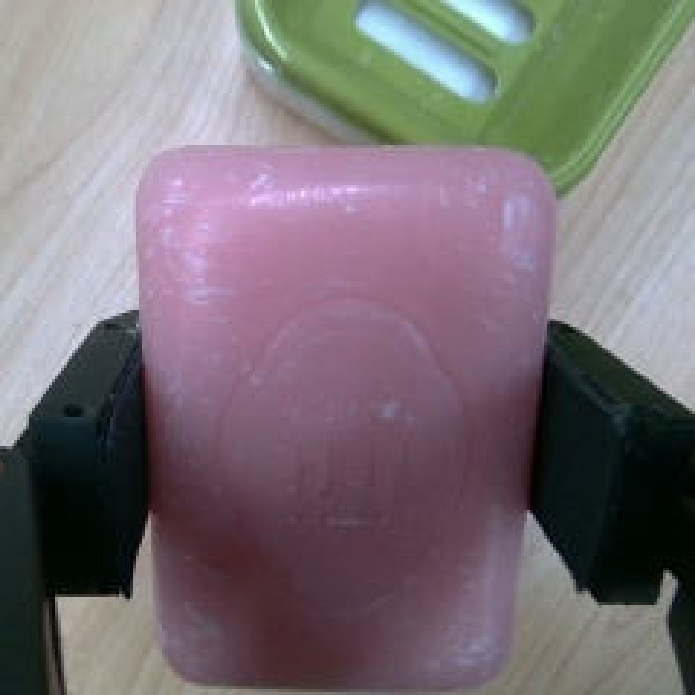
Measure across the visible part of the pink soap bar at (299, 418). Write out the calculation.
Real size ≈ 4.8 cm
Endpoints: (149, 418), (534, 418)
Size in pixels = 534 − 149 = 385 px
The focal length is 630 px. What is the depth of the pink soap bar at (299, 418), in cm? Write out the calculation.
Distance = focal length × real size / size in pixels = 630 × 4.8 / 385 = 7.9 cm
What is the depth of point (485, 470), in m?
0.077
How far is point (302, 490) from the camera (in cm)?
7.7
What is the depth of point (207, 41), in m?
0.175
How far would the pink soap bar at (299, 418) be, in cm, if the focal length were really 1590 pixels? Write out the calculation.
Distance = focal length × real size / size in pixels = 1590 × 4.8 / 385 = 19.8 cm
